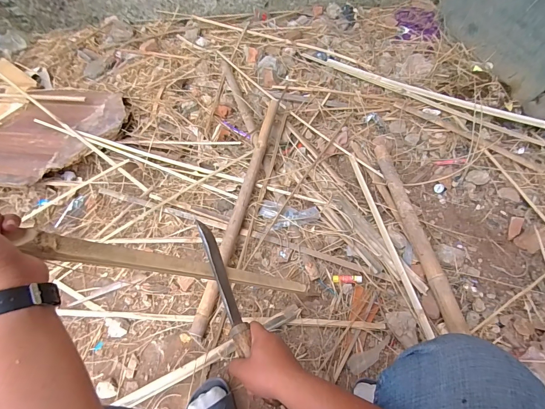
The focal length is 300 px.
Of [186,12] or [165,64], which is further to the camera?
[186,12]

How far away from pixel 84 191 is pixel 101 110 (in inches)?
11.58

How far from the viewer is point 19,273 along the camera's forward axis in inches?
11.40

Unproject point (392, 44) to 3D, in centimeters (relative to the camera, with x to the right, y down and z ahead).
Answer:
(48.9, -64.3, 122.8)

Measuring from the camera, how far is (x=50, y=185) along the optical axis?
1.04 metres

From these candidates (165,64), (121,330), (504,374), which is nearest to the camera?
(504,374)

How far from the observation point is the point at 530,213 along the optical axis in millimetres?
803

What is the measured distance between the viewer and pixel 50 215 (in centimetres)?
99.1

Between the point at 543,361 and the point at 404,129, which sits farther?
the point at 404,129

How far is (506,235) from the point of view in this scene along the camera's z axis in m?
0.81

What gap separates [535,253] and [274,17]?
134.9 cm

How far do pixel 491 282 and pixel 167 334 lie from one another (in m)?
0.82

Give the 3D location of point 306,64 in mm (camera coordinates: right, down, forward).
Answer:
(135, -553, 1216)

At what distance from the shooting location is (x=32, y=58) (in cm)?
132.3

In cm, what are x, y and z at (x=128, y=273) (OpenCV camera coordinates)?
(-39.6, 19.2, 85.1)

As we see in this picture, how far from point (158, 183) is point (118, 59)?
0.63 metres

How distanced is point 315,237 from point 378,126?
465 mm

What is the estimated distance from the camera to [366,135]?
102.4cm

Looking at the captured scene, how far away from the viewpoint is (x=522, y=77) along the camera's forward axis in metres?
0.99

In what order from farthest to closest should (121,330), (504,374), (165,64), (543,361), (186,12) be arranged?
(186,12), (165,64), (121,330), (543,361), (504,374)

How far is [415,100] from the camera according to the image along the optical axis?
1.05m

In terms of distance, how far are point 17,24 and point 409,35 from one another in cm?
172.5

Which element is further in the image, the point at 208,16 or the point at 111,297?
the point at 208,16
